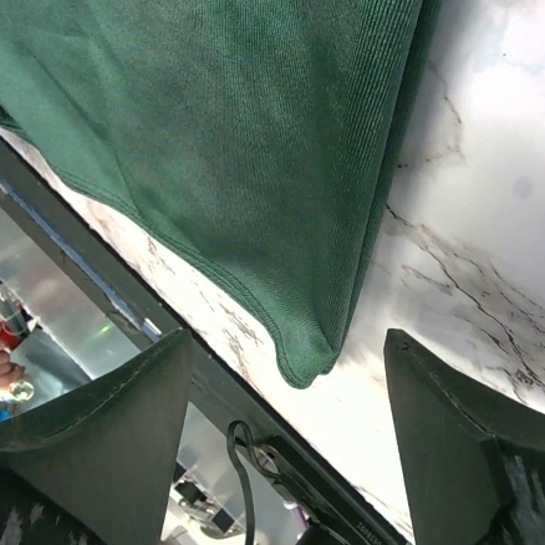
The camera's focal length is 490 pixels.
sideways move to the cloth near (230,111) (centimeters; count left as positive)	+1.6
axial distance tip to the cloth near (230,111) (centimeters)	4.6
